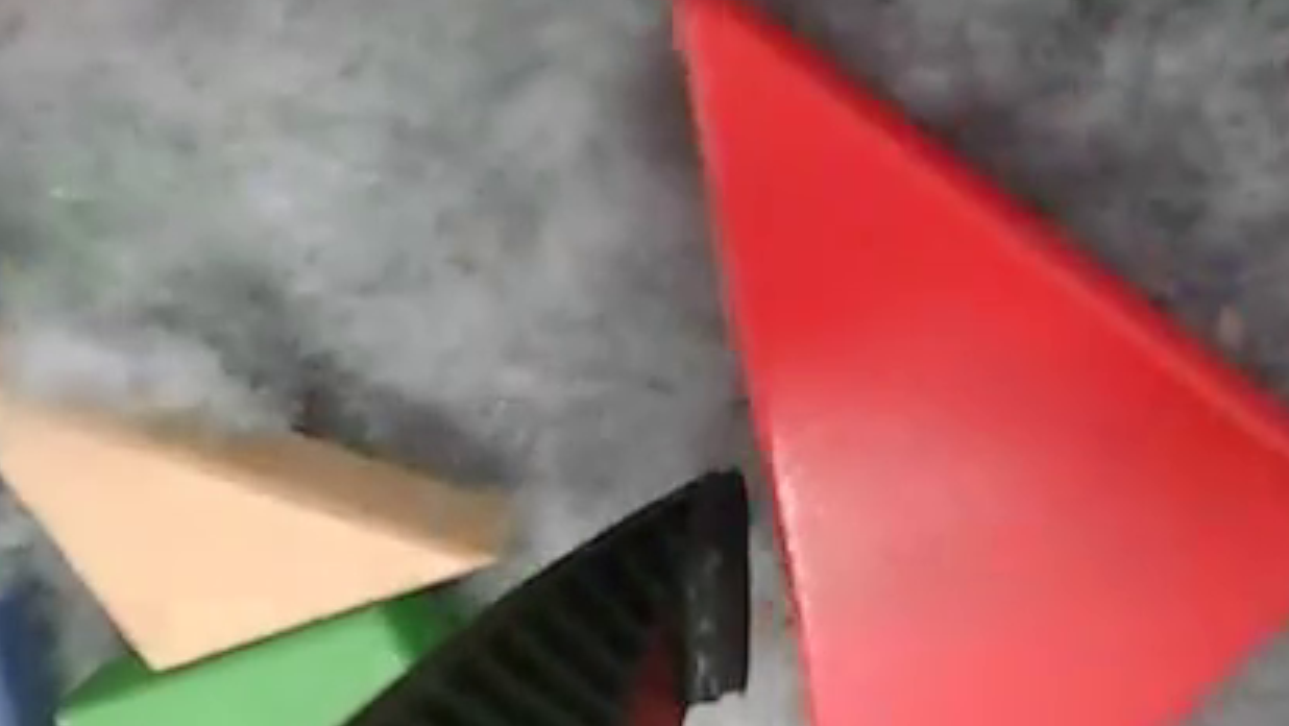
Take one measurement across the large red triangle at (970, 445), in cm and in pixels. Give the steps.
True size ≈ 3.9 cm
Edge pixels: (769, 484), (1261, 391)
Size in pixels = √((1261 − 769)² + (484 − 391)²) = 501 px
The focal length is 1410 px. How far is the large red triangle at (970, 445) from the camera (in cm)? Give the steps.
Distance = focal length × true size / size in pixels = 1410 × 3.9 / 501 = 11.0 cm
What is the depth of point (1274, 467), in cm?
10.9
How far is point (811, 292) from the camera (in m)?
0.106
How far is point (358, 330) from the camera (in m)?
0.119
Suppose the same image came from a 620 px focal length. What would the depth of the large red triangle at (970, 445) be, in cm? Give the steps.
Distance = focal length × true size / size in pixels = 620 × 3.9 / 501 = 4.8 cm
